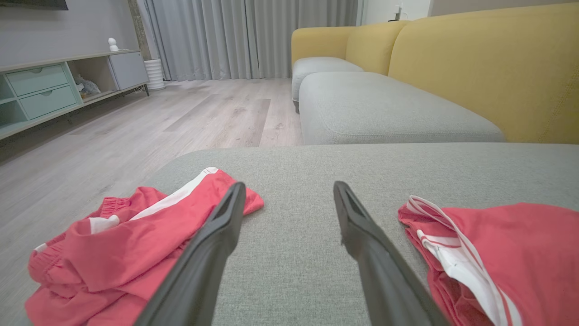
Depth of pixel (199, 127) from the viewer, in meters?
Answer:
1.655m.
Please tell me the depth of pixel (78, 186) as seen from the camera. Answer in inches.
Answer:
Close to 40.0in.
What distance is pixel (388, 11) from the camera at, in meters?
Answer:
It's about 2.129m away.
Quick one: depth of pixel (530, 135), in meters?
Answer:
0.610m.
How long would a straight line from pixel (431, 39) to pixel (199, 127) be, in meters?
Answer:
1.532m
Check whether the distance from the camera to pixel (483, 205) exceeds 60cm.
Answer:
No.
